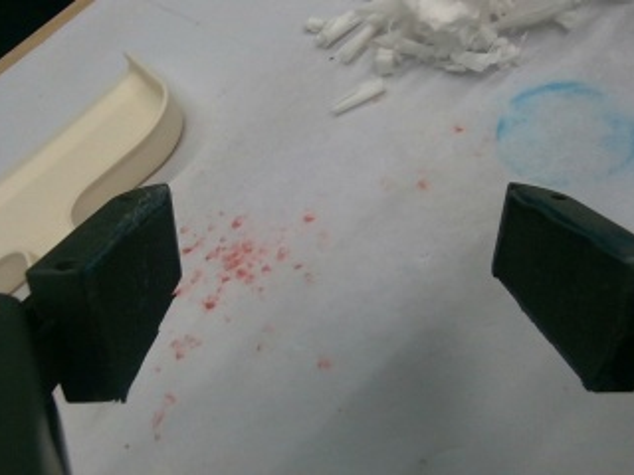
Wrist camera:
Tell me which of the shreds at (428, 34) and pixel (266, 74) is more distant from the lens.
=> Looks like pixel (266, 74).
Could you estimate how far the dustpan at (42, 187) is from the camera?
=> The dustpan at (42, 187) sits about 24.4 cm away.
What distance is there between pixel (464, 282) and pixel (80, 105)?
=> My estimate is 26.7 cm.
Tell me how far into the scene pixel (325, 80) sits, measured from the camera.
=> 21.2 cm, roughly.
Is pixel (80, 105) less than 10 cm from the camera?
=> no
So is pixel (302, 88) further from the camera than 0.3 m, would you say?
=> no
